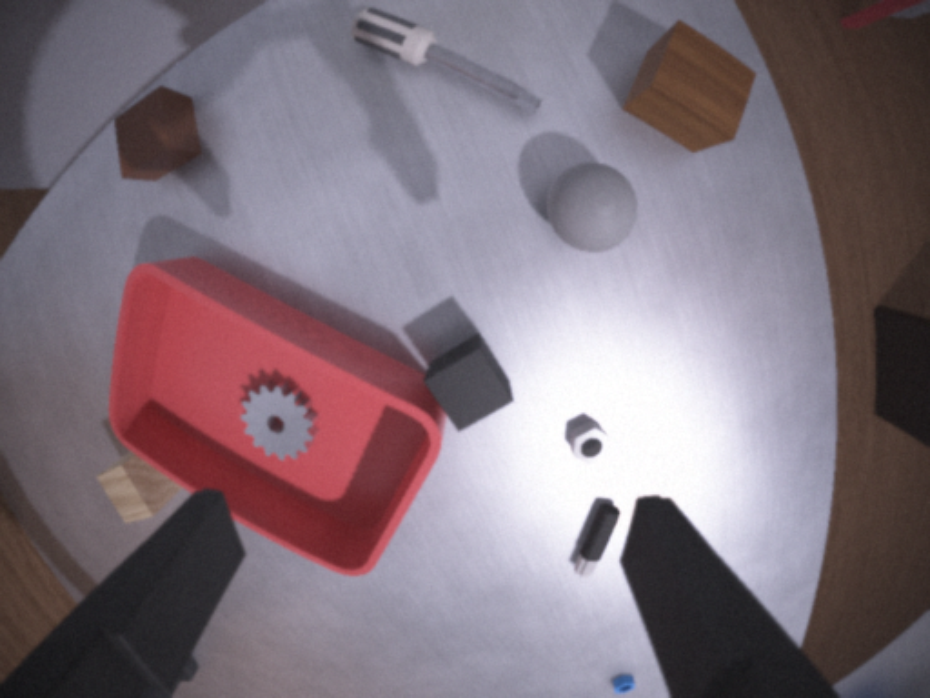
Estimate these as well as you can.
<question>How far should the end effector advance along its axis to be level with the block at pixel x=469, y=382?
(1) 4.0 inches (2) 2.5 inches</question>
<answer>1</answer>
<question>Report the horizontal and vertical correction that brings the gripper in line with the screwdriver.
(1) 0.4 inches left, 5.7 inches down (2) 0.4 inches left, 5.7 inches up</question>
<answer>2</answer>
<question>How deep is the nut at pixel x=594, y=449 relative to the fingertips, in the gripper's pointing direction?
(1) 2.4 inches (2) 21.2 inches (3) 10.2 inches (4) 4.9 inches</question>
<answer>4</answer>
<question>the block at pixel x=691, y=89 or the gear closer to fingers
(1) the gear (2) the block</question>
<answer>1</answer>
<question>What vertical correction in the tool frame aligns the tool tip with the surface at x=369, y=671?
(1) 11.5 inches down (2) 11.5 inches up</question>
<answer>1</answer>
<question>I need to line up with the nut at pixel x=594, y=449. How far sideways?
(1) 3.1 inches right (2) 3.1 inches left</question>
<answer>1</answer>
